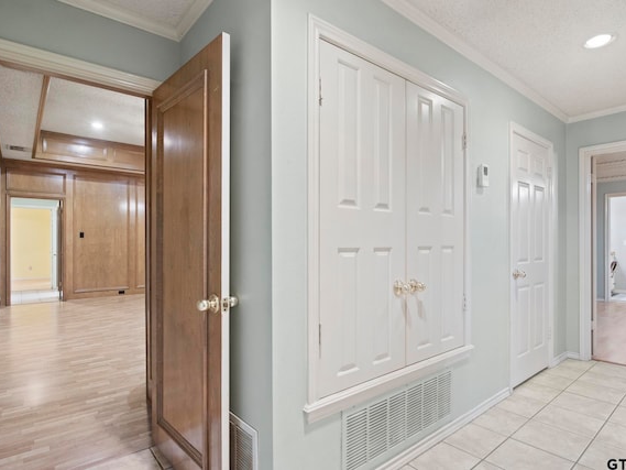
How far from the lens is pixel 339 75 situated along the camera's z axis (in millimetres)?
1660

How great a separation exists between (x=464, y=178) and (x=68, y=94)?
4358 millimetres

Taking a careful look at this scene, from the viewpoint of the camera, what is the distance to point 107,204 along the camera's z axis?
24.3 ft

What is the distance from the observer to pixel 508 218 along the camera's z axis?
282 cm

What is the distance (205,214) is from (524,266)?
2.80m

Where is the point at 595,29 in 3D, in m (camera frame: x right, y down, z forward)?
(1.81, -1.32, 2.22)

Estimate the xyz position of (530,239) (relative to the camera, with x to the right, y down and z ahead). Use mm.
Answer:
(1976, 40, 3143)

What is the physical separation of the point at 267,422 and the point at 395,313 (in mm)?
854

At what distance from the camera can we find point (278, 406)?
4.71 ft

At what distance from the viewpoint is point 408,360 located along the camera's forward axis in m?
1.96

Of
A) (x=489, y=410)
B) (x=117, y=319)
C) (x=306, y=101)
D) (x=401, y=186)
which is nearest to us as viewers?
(x=306, y=101)

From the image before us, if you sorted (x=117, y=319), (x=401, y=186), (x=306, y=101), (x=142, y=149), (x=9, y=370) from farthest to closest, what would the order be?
(x=142, y=149) → (x=117, y=319) → (x=9, y=370) → (x=401, y=186) → (x=306, y=101)

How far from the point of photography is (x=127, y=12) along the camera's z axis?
2.00 meters

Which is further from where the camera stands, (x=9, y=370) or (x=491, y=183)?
(x=9, y=370)

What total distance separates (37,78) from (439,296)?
4.03 m

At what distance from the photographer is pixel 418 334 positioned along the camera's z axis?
6.62 ft

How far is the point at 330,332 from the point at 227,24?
1.59 meters

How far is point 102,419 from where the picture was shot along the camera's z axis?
2475mm

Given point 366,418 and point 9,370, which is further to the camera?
point 9,370

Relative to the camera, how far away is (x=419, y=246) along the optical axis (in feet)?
6.67

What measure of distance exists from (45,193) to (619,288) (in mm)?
12899

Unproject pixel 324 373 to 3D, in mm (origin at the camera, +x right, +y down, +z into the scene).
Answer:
(50, 632, 1583)

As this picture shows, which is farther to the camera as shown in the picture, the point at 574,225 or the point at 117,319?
the point at 117,319
